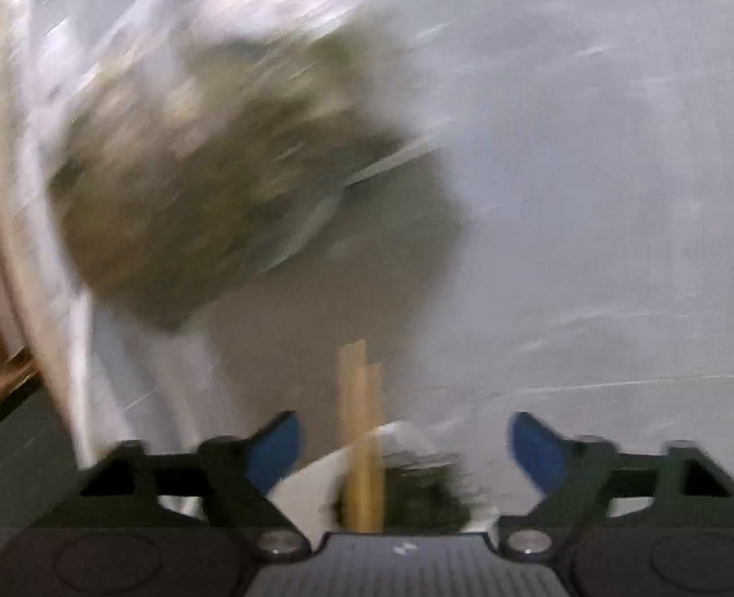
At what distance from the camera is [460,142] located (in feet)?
0.860

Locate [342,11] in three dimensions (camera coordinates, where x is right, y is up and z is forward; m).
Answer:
(-0.015, 0.140, 0.174)

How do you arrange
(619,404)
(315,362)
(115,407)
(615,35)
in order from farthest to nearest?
(115,407) → (315,362) → (619,404) → (615,35)

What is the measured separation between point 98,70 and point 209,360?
338mm

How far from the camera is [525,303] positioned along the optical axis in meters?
0.276

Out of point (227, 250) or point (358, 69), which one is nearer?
point (358, 69)

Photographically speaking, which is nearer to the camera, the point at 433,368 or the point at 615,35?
the point at 615,35

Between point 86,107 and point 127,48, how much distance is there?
0.044 meters

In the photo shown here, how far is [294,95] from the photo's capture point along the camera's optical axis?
0.602ft

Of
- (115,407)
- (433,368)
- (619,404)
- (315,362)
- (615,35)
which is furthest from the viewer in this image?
(115,407)

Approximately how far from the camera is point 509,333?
0.944 ft

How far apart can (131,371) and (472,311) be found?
47.2 cm

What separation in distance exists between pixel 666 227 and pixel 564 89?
0.347ft

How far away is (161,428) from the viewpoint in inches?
21.65

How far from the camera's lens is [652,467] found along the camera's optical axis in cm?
6.7

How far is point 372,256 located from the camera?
1.056 feet

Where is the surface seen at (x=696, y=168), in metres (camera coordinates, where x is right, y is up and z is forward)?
(0.194, 0.080, 0.190)

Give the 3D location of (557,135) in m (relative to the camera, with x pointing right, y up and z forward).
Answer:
(0.115, 0.101, 0.230)

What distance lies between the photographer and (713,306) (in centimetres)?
20.8

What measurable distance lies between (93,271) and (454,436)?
11.92 inches

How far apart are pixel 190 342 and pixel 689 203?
0.496 meters

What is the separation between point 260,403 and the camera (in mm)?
445
